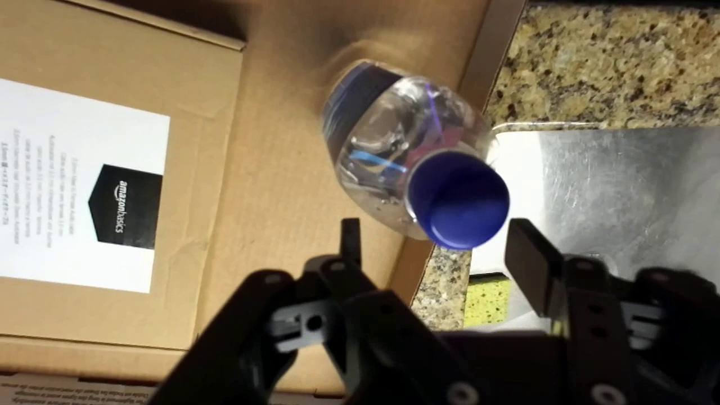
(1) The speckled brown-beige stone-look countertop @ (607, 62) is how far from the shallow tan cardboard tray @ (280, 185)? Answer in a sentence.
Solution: The Euclidean distance from the shallow tan cardboard tray @ (280, 185) to the speckled brown-beige stone-look countertop @ (607, 62) measures 27.2 cm.
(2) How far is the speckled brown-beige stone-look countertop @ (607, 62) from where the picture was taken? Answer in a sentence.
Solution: From the lens, the speckled brown-beige stone-look countertop @ (607, 62) is about 32.3 cm away.
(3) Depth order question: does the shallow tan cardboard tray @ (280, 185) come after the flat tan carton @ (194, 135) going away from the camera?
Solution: yes
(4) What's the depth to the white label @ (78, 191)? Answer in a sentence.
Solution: The depth at the white label @ (78, 191) is 26.8 cm.
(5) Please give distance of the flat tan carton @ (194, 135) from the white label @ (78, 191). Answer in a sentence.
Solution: The vector from the flat tan carton @ (194, 135) to the white label @ (78, 191) has a length of 8.3 cm.
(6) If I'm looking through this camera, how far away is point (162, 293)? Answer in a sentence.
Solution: The estimated depth of point (162, 293) from the camera is 30.6 cm.
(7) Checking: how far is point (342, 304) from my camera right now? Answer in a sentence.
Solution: The photo places point (342, 304) at a depth of 10.5 cm.
